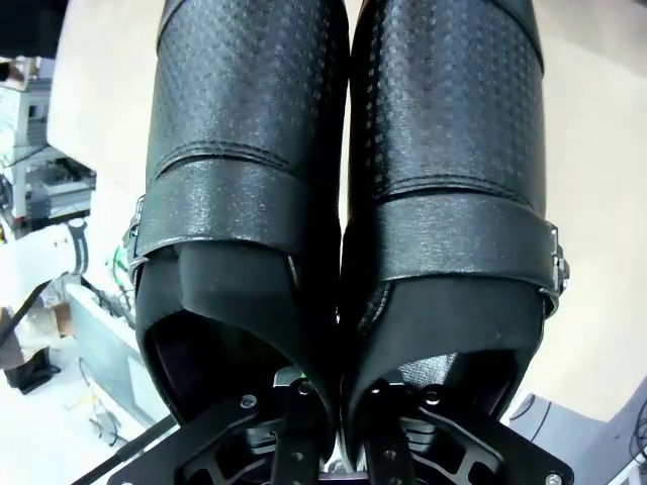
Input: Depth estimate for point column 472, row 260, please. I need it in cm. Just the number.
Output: 8.3
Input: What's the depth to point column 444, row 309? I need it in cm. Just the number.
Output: 8.4
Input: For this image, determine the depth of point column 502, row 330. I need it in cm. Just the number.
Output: 8.2
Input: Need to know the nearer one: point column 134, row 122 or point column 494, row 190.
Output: point column 494, row 190
